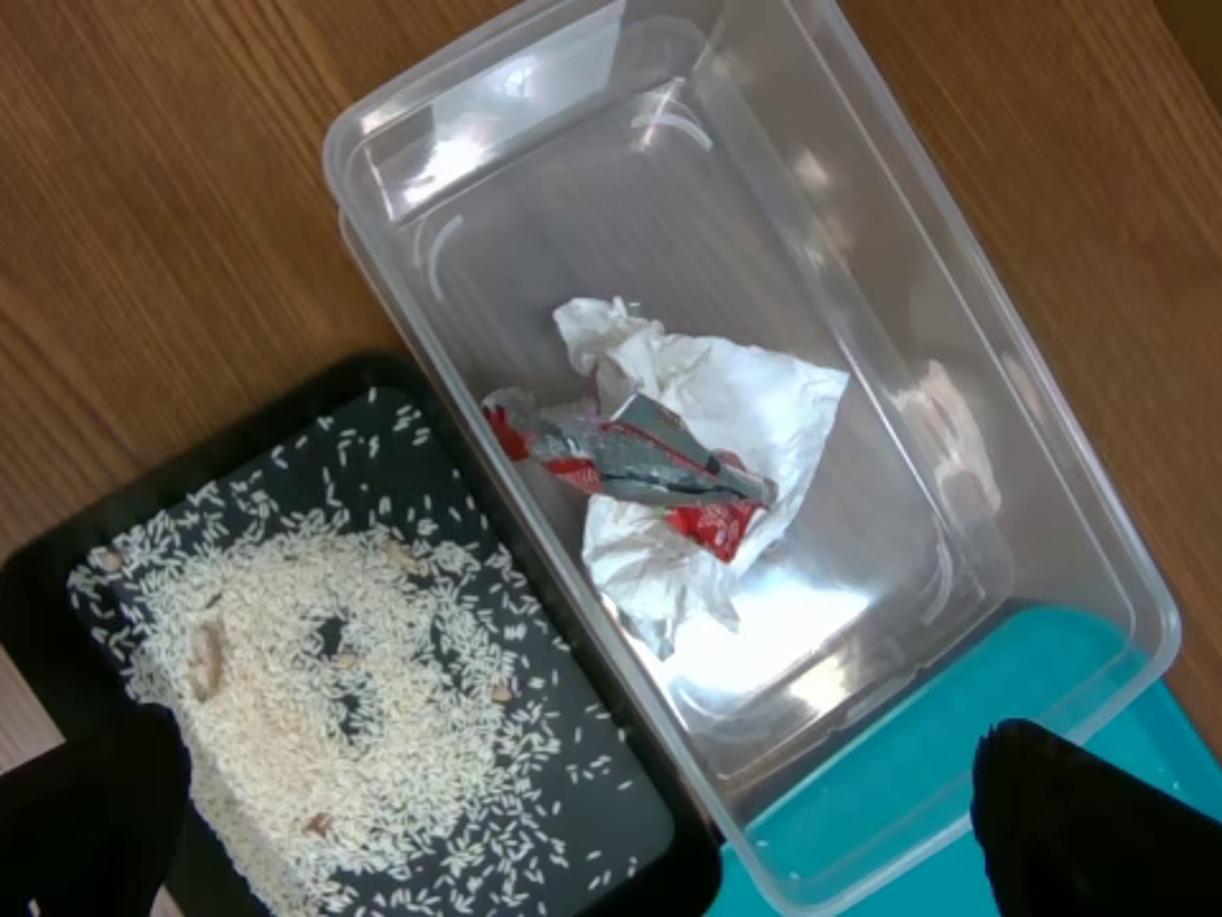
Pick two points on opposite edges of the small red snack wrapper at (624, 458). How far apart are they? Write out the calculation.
True size ≈ 3.9 cm
Opposite edges: (606, 496), (653, 400)
Apparent size = √((653 - 606)² + (496 - 400)²) = 107 px
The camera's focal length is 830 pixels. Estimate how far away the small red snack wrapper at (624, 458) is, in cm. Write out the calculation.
Distance from the camera = focal length · true size / apparent size = 830 · 3.9 / 107 = 30.3 cm
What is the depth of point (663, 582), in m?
0.338
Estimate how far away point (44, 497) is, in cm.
34.9
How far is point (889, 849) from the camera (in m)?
0.297
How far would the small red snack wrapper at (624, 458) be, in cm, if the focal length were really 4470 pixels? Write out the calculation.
Distance from the camera = focal length · true size / apparent size = 4470 · 3.9 / 107 = 162.9 cm
